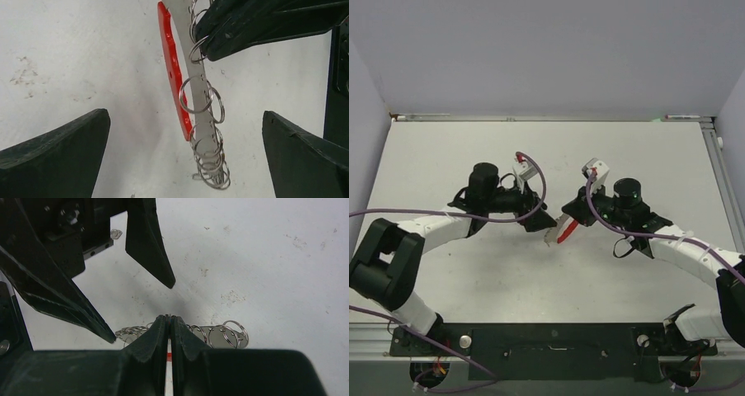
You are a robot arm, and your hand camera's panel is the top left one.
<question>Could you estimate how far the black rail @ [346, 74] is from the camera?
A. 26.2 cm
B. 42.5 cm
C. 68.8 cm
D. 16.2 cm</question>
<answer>B</answer>
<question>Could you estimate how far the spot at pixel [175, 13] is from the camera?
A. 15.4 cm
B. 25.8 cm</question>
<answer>A</answer>
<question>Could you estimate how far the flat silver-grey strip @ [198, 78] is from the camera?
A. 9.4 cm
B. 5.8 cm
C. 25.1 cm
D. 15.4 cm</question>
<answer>D</answer>
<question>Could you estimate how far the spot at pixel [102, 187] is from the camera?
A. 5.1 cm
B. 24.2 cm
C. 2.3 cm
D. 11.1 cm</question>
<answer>B</answer>
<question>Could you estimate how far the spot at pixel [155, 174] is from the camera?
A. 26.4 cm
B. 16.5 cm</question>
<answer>A</answer>
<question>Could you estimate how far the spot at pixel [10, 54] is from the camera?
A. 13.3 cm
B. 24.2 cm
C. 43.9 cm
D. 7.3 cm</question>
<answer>B</answer>
